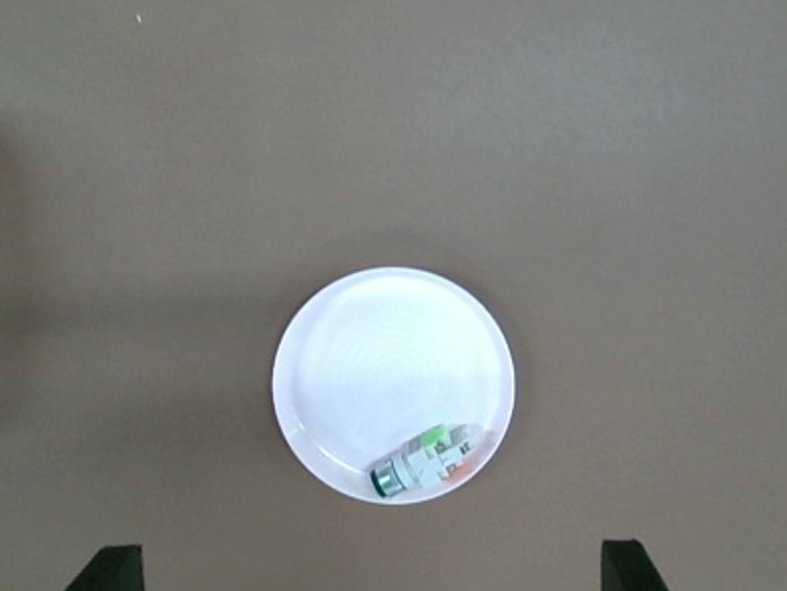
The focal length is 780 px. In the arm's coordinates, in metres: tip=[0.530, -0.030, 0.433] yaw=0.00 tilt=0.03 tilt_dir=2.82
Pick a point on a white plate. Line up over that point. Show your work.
White plate: pixel (390, 352)
Where the gripper would land: (421, 292)
Gap right in the image ~ -0.024 m
Gap up in the image ~ -0.047 m
Image right, in the arm's axes = (cos(yaw), sin(yaw)) = (cos(0.00), sin(0.00)) = (1.000, 0.000)
Image up, in the arm's axes = (-sin(yaw), cos(yaw)) = (0.000, 1.000)
Move = gap right * image right + gap up * image up = -0.024 * (1.000, 0.000) + (-0.047) * (0.000, 1.000) = (-0.024, -0.047) m
New position = tip + move = (0.530, -0.030) + (-0.024, -0.047) = (0.506, -0.077) m
Distance to move = sqrt((-0.024)**2 + (-0.047)**2) = 0.053 m
Lined up already (within 0.02 m)? 0.053 >= 0.02, so no
